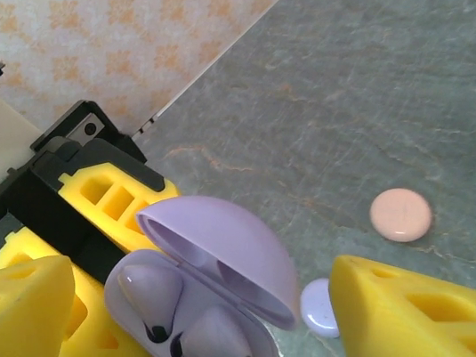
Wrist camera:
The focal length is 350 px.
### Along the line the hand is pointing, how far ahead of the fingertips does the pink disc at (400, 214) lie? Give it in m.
0.181 meters.

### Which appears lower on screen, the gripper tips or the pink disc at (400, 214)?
The gripper tips.

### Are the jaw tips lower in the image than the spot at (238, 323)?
No.

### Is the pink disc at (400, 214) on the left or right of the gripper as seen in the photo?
Right.

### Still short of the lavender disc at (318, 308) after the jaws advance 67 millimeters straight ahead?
Yes.

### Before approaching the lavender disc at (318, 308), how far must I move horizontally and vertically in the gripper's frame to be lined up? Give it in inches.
4.2 inches to the right; 7.9 inches down.

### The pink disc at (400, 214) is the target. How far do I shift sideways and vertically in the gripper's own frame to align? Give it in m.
0.179 meters to the right; 0.122 meters down.

